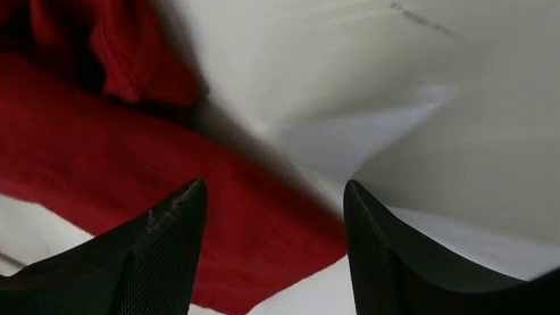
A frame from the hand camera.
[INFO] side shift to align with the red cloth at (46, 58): 8.3 cm left
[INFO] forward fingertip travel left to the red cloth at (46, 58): 4.0 cm
